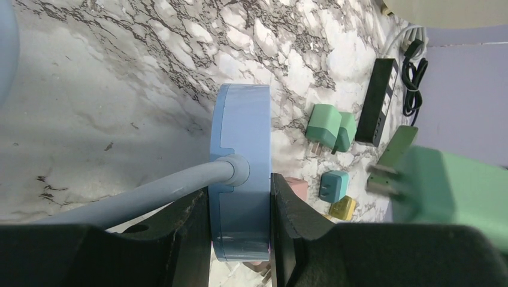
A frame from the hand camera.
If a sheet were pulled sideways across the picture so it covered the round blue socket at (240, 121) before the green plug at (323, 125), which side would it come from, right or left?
left
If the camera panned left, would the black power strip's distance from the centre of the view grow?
yes
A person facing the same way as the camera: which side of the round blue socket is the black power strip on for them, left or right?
right
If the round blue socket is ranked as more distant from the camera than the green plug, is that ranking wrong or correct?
wrong
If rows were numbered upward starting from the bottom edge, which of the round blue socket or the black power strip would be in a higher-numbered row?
the black power strip
